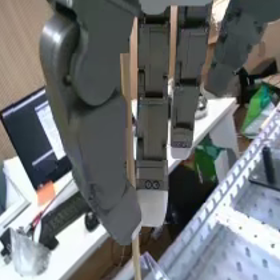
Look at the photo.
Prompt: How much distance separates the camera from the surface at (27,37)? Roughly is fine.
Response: 221 cm

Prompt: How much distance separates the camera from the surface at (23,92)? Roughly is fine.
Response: 223 cm

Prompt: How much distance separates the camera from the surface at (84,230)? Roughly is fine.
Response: 64 cm

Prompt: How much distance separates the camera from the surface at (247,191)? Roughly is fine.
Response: 37 cm

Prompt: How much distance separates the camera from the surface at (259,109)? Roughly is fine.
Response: 182 cm

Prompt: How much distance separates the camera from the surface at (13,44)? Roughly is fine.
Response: 215 cm

